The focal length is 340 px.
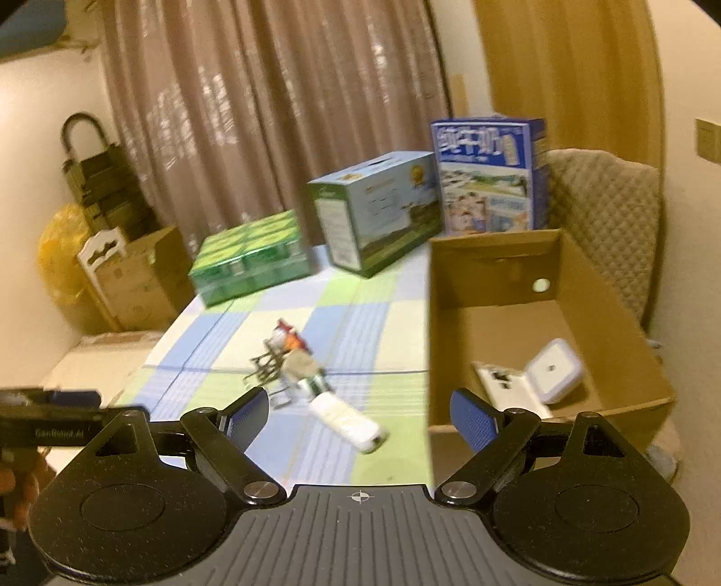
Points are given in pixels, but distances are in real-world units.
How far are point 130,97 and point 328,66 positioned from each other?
1227mm

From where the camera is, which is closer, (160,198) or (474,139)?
(474,139)

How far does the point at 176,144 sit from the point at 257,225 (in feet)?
4.054

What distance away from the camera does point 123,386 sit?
39.80 inches

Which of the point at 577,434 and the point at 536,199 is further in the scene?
the point at 536,199

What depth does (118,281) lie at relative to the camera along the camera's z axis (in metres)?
1.202

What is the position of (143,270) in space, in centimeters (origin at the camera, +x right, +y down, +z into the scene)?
(-87.9, -16.6, 116.2)

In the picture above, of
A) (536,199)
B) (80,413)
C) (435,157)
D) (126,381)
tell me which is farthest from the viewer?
(126,381)

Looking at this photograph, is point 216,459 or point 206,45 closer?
point 216,459

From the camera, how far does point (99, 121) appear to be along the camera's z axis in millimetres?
1402

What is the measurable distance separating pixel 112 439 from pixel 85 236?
180.0cm

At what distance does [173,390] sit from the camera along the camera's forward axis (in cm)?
51.4

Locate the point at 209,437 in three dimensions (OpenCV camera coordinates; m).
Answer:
(-0.038, 0.032, 0.075)

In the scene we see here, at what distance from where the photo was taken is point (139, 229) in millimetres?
1722

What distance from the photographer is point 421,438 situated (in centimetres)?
36.3

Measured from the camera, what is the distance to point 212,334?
2.090ft

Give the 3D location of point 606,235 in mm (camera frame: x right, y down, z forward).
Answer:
(595, -184, 643)

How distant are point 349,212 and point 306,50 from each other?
1.237m

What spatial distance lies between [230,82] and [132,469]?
1.825m

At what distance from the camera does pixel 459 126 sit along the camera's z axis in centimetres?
57.8

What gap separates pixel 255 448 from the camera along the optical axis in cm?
39.5

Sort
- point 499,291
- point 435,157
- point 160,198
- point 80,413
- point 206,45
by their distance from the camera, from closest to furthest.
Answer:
point 80,413
point 499,291
point 435,157
point 206,45
point 160,198

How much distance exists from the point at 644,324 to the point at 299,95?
1.663 metres
